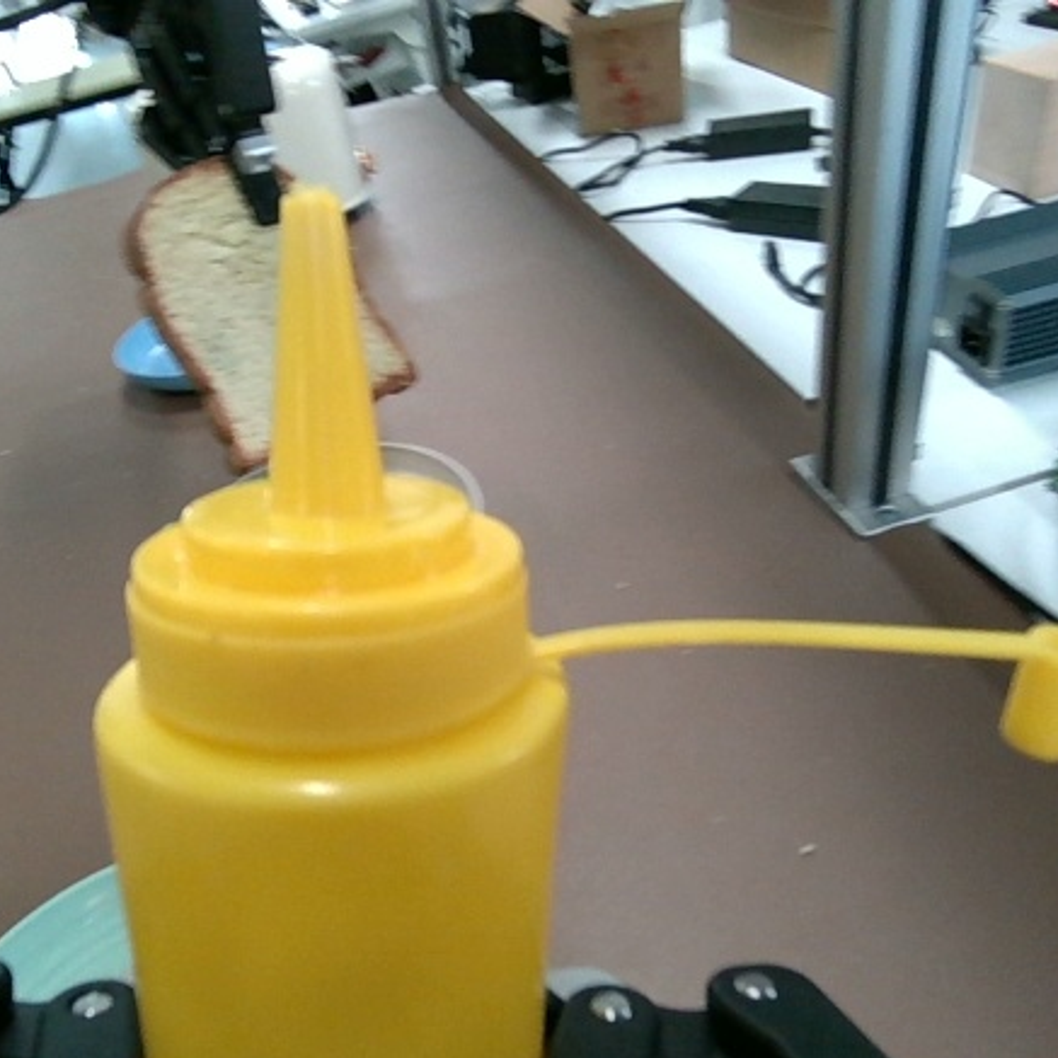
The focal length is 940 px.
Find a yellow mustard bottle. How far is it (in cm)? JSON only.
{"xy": [330, 727], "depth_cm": 7.1}
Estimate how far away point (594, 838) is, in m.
0.388
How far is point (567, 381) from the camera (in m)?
0.680
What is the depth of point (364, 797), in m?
0.071
